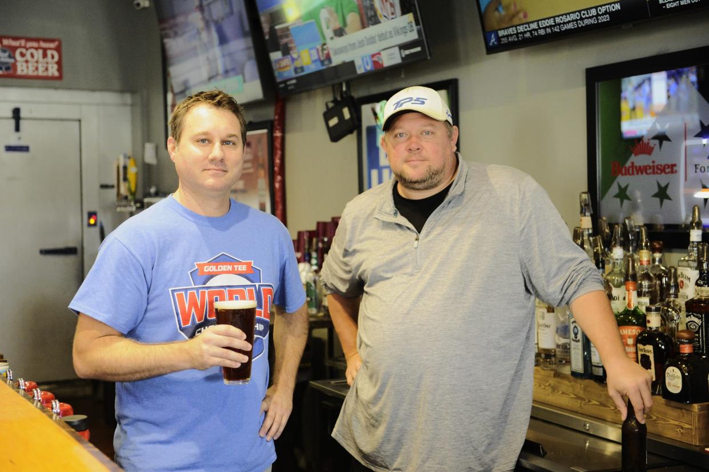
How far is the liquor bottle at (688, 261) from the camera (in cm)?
232.4
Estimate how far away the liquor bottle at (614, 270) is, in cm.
248.0
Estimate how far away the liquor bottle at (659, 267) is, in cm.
241.2
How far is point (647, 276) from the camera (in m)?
2.382
